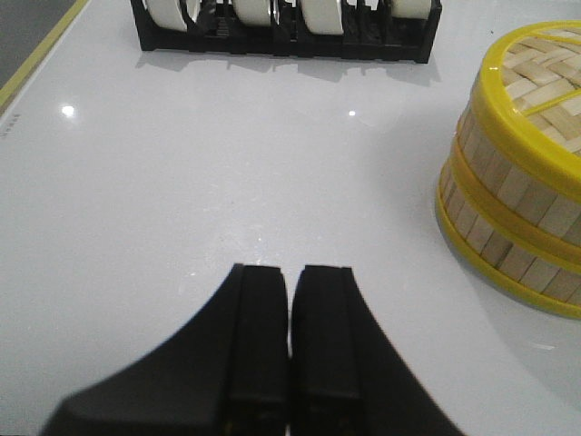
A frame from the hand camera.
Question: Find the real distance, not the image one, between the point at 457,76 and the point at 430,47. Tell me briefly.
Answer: About 53 mm.

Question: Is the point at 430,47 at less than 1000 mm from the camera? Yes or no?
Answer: yes

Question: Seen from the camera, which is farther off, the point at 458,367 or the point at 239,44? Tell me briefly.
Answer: the point at 239,44

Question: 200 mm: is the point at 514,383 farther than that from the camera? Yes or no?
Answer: yes

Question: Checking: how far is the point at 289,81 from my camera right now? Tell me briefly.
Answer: 587 mm from the camera.

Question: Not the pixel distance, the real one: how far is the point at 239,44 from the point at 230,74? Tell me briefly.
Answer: I'd say 54 mm.

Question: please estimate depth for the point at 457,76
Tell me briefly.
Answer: Its depth is about 605 mm.

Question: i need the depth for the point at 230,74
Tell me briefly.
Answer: It's 594 mm away.

